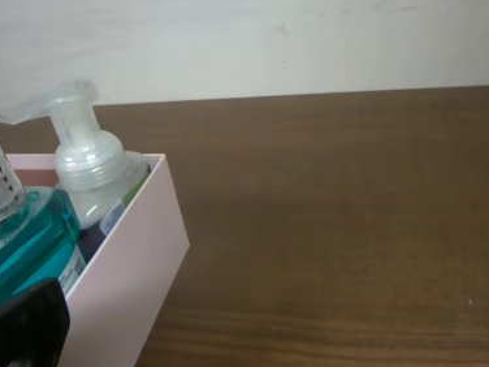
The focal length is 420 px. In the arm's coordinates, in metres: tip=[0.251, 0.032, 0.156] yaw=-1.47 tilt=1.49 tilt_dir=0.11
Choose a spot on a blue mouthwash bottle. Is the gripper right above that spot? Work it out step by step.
Blue mouthwash bottle: at (9, 223)
Going straight down, the gripper lands: below the picture
Error right in the picture ≈ -0.119 m
Error up in the picture ≈ 0.077 m
Picture right, in the arm's axes = (cos(yaw), sin(yaw)) = (cos(-1.47), sin(-1.47)) = (0.101, -0.995)
Picture up, in the arm's axes = (-sin(yaw), cos(yaw)) = (0.995, 0.101)
Move = error right · picture right + error up · picture up = -0.119 · (0.101, -0.995) + 0.077 · (0.995, 0.101) = (0.065, 0.126) m
Goal = tip + move = (0.251, 0.032) + (0.065, 0.126) = (0.316, 0.158) m
Distance to move = √(0.065² + 0.126²) = 0.142 m
Lined up (within 0.02 m)? 0.142 ≥ 0.02, so no
